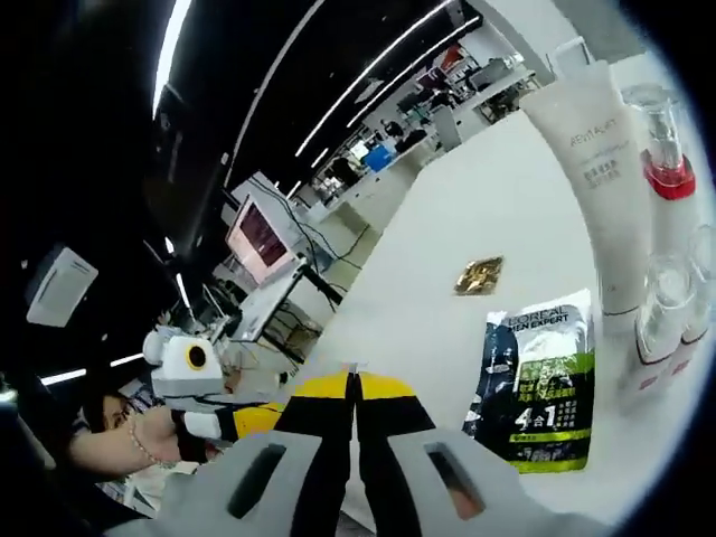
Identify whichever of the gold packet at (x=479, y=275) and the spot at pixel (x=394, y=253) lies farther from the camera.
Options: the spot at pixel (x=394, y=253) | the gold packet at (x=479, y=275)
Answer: the spot at pixel (x=394, y=253)
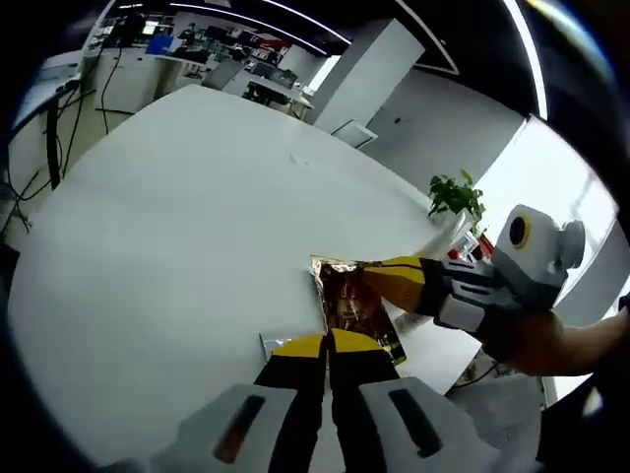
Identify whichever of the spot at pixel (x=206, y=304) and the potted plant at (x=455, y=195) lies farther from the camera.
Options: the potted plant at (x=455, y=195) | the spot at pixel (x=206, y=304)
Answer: the potted plant at (x=455, y=195)
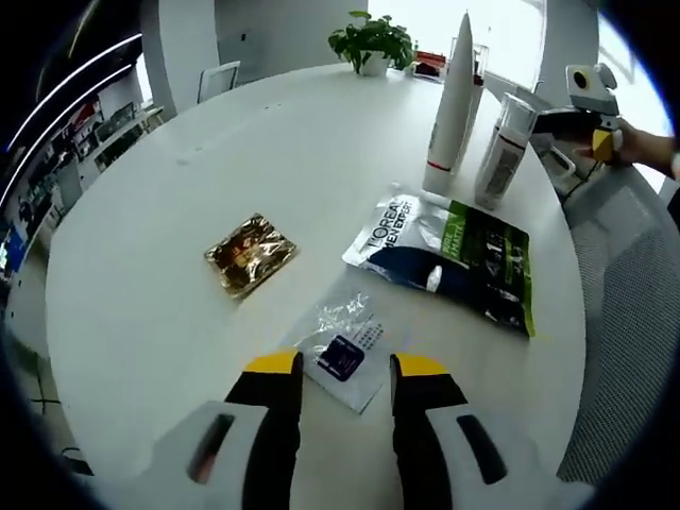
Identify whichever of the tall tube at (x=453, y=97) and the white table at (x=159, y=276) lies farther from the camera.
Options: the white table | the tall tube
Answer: the white table
